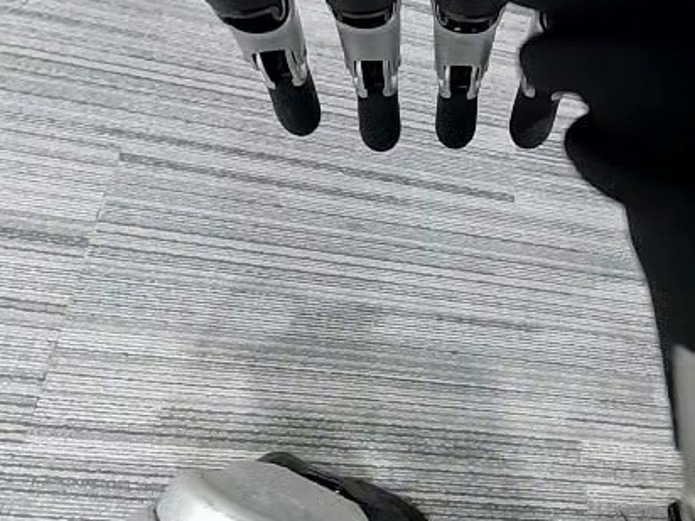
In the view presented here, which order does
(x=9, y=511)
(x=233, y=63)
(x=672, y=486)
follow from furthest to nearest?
(x=233, y=63)
(x=672, y=486)
(x=9, y=511)

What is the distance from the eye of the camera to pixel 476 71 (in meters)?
0.165

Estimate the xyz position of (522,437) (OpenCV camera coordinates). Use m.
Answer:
(0.181, 0.183, 0.536)

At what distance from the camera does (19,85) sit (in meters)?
0.593

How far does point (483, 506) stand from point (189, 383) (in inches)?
12.03

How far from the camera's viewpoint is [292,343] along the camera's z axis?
0.542 metres

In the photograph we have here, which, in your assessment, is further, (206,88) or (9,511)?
(206,88)

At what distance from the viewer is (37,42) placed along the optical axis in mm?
610

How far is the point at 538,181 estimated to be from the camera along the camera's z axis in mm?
633

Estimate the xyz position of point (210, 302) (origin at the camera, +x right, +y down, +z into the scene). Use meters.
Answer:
(-0.134, 0.041, 0.546)

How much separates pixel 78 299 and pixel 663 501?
621 mm

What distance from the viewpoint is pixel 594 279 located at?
0.598m

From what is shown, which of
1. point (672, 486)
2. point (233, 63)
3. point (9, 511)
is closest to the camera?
point (9, 511)

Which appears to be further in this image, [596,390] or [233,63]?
[233,63]

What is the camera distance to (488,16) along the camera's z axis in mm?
138

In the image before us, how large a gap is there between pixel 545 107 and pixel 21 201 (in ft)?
1.786

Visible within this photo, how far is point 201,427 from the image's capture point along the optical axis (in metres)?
0.512

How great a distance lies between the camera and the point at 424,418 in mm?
533

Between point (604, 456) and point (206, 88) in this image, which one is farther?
point (206, 88)

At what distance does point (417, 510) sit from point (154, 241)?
0.365 meters

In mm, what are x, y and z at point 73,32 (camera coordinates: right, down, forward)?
(-300, -253, 618)

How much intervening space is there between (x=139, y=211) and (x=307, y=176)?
174 millimetres

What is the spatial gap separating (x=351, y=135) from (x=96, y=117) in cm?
26.9
